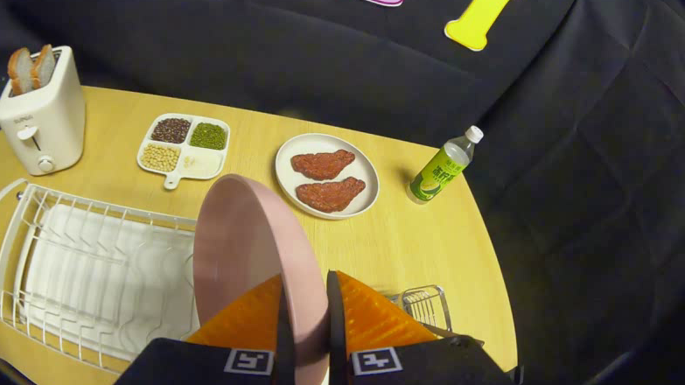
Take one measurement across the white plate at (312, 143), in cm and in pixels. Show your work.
True size ≈ 20.4 cm
Edge pixels: (275, 160), (377, 193)
Size in the image = sqrt((377 - 275)^2 + (193 - 160)^2) = 107 px
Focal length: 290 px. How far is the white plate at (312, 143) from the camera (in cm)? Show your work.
Depth = focal length * true size / size in the image = 290 * 20.4 / 107 = 55.3 cm
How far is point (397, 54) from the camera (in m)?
0.633
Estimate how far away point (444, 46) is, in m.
0.628
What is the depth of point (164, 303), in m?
0.280
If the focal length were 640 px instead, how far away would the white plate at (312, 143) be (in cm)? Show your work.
Depth = focal length * true size / size in the image = 640 * 20.4 / 107 = 122.0 cm
